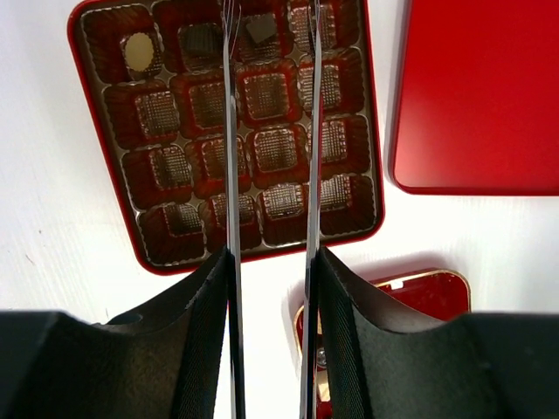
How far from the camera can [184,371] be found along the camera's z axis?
2.64 inches

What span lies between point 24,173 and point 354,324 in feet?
1.015

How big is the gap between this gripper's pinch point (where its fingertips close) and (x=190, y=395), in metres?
0.080

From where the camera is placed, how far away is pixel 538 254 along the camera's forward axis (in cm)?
33.1

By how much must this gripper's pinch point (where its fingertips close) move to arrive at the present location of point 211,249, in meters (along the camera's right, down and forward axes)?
(-0.047, 0.010, 0.104)

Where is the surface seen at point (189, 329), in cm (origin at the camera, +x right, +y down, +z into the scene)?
(-1.9, 2.5, 7.2)

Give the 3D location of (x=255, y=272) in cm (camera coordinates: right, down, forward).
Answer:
(-2.3, 5.6, 31.6)

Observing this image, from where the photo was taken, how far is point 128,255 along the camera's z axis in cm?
30.2

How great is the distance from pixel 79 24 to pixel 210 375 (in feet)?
0.713

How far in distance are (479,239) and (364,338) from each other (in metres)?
0.314

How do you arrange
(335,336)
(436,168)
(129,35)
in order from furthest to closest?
(436,168) > (129,35) > (335,336)

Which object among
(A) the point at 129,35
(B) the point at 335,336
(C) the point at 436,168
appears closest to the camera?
(B) the point at 335,336

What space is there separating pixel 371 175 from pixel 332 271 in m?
0.150

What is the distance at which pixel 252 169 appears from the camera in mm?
257

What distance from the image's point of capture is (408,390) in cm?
5.0

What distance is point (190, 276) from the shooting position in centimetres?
10.5

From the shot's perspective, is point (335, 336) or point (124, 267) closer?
point (335, 336)

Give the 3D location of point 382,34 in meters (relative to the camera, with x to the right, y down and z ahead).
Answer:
(0.079, -0.137, 0.263)

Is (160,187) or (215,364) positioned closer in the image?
(215,364)

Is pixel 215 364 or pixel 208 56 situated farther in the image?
pixel 208 56

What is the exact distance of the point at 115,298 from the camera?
0.313m

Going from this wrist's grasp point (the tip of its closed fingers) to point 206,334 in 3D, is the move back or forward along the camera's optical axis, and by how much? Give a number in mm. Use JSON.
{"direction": "back", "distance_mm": 65}

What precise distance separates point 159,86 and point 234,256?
155mm

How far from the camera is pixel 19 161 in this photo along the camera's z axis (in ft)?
0.896

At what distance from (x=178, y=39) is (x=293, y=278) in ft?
0.707

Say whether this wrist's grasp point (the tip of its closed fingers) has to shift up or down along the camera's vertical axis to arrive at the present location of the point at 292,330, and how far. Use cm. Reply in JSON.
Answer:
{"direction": "down", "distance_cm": 9.8}

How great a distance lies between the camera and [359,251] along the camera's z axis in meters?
0.317
